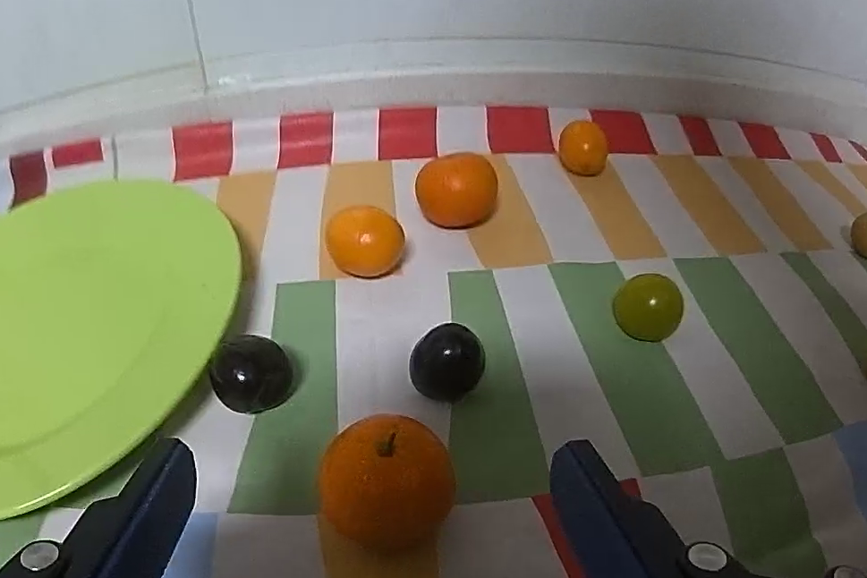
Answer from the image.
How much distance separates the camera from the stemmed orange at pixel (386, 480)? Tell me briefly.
The stemmed orange at pixel (386, 480) is at a depth of 14.3 centimetres.

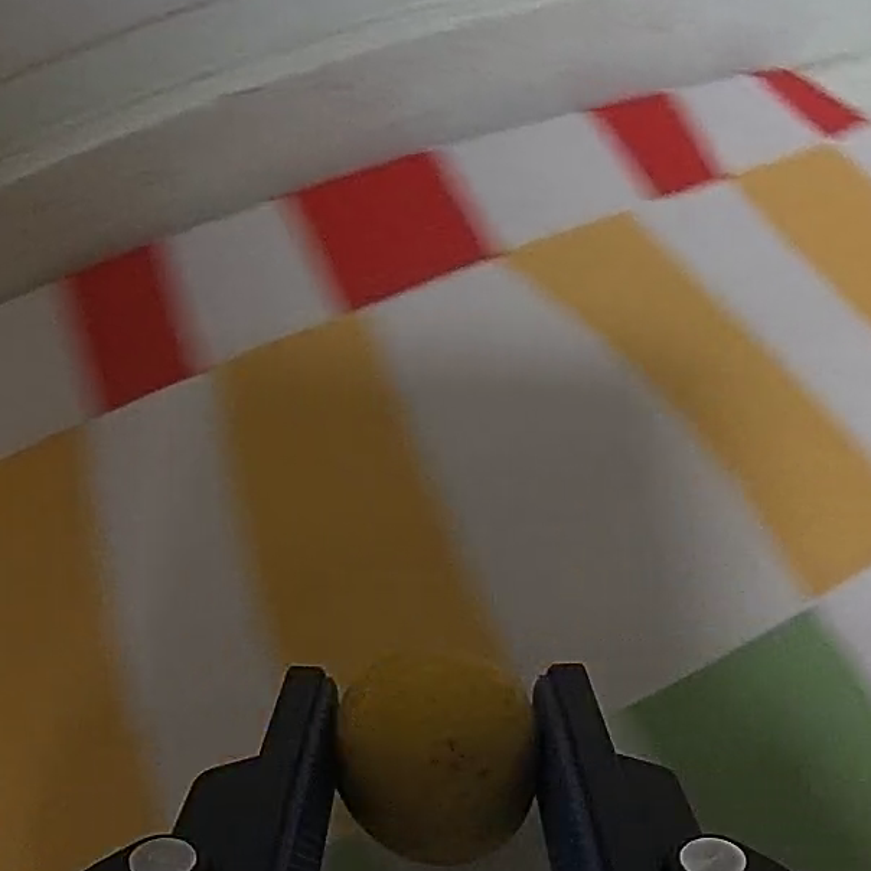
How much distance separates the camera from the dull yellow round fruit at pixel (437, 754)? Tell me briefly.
The dull yellow round fruit at pixel (437, 754) is at a depth of 10.4 centimetres.

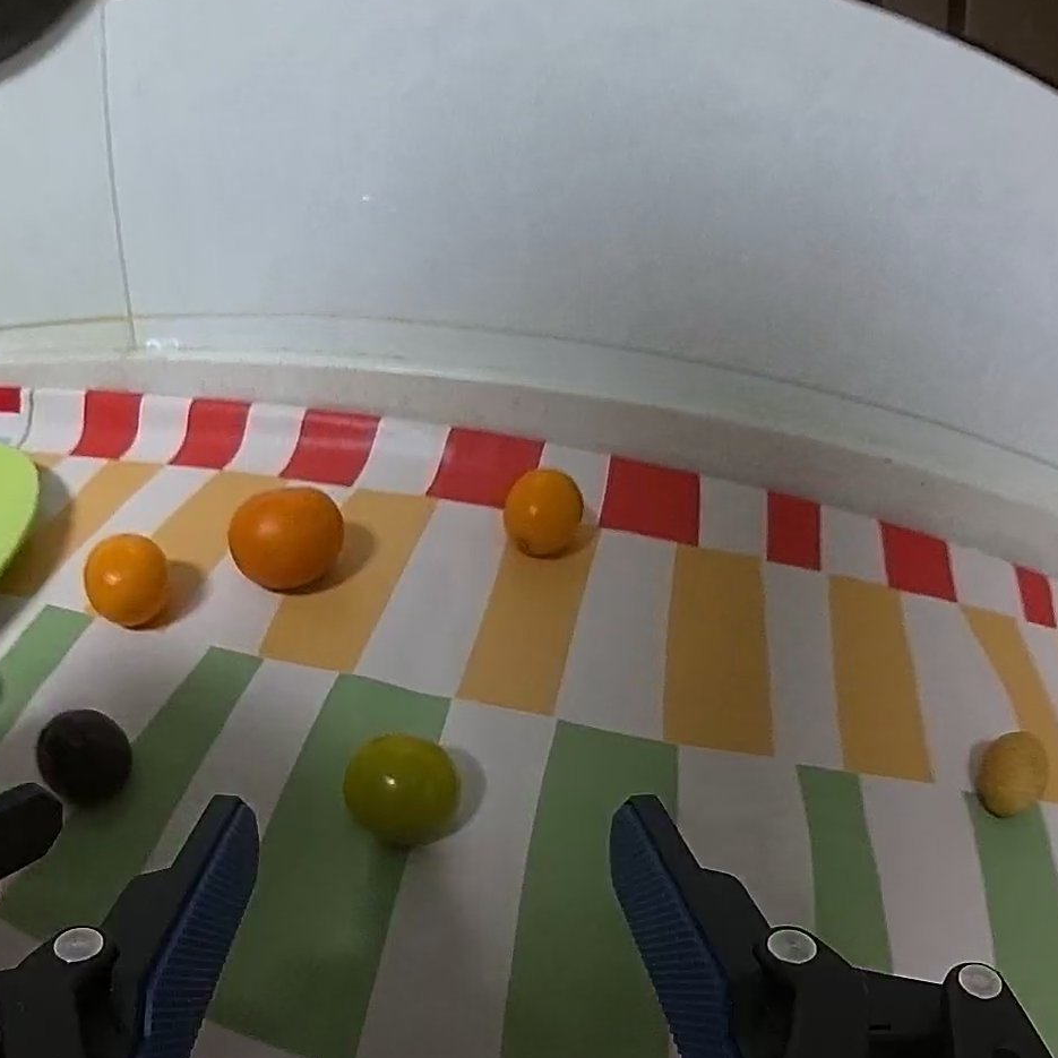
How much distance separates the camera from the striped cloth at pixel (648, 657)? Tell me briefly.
The striped cloth at pixel (648, 657) is at a depth of 23.0 centimetres.

